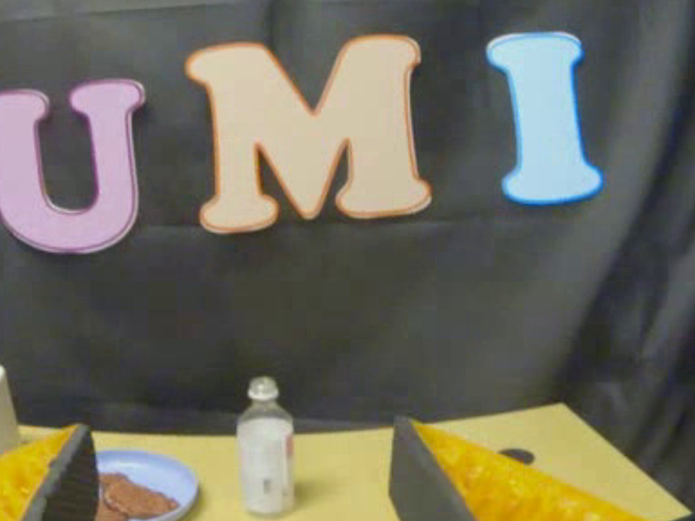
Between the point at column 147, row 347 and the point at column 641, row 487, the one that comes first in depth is the point at column 641, row 487.
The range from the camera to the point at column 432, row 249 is 91.6 centimetres.
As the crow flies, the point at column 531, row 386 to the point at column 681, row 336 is 30.2 centimetres.
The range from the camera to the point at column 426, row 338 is 92.8 centimetres.
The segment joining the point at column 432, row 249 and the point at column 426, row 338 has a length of 16.0 centimetres.
